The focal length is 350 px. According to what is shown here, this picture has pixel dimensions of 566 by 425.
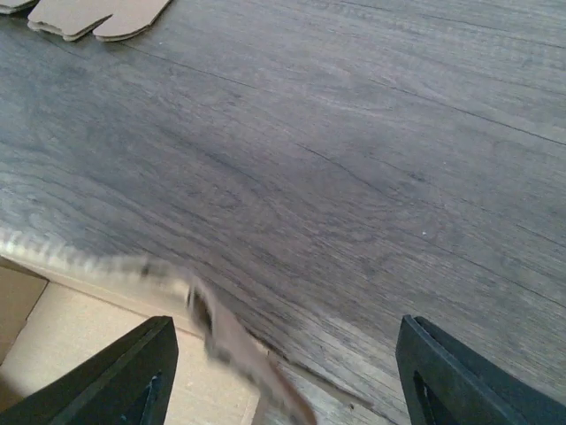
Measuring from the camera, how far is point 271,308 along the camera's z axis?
22.9 cm

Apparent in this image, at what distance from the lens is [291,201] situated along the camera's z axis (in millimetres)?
260

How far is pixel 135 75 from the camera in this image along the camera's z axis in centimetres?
33.1

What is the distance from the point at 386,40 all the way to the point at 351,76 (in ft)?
0.180

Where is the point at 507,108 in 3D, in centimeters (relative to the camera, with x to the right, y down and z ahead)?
(18.2, -8.4, 27.5)

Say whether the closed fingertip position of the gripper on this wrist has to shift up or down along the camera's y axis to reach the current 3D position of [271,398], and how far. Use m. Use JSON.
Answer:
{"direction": "down", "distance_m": 0.078}

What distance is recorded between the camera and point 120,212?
27.0cm

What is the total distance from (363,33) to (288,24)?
74mm

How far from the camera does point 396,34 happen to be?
0.320m

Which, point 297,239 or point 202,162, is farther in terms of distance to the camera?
point 202,162

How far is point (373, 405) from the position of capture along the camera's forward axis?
200 mm

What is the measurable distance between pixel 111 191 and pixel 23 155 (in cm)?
10.1

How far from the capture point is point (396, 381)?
0.204 metres

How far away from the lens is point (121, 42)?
13.88 inches

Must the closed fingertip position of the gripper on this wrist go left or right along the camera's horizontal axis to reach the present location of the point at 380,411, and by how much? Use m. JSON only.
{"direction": "right", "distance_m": 0.056}

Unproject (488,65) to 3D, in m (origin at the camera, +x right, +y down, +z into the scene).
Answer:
(0.179, -0.127, 0.294)

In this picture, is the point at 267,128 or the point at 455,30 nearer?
the point at 267,128

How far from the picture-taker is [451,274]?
227 mm

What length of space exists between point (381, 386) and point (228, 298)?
11.0cm

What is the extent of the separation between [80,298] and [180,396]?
10.2 centimetres

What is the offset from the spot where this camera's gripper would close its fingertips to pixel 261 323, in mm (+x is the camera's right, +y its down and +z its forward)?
(-15, 38, 130)

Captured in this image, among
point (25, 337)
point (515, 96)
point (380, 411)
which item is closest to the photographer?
point (380, 411)

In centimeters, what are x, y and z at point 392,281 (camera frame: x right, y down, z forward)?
(7.4, 4.6, 22.9)

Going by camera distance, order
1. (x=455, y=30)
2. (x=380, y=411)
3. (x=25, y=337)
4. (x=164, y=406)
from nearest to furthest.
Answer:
(x=164, y=406) → (x=380, y=411) → (x=25, y=337) → (x=455, y=30)

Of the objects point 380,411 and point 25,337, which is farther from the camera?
point 25,337

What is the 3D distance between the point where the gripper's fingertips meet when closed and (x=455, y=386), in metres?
0.043

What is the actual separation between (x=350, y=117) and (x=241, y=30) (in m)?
0.152
